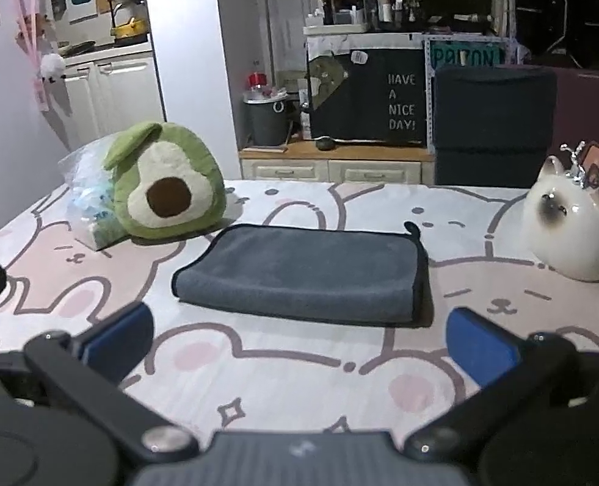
How far apart, point to point, are pixel (350, 300) and pixel (465, 283) (centimeters)?
Answer: Roughly 15.4 cm
Please tell me the depth of pixel (438, 315) as seen from the camera. In centimeters, please.
Answer: Roughly 49.6 cm
What distance is pixel (465, 283) from the camera at (centimeters)?
Answer: Roughly 54.0 cm
Looking at this photo, what's the depth of pixel (443, 231) (centimeters)?
Answer: Roughly 64.5 cm
Of pixel (350, 300) and pixel (106, 123), is the latter farther from the camera?
Answer: Yes
How far would I have to move to get from pixel (106, 123) to pixel (438, 315) in a straight line (centimeters)?
Answer: Roughly 270.9 cm
How distant is pixel (443, 231) from pixel (444, 308) (centimeters)?
Answer: Roughly 17.4 cm
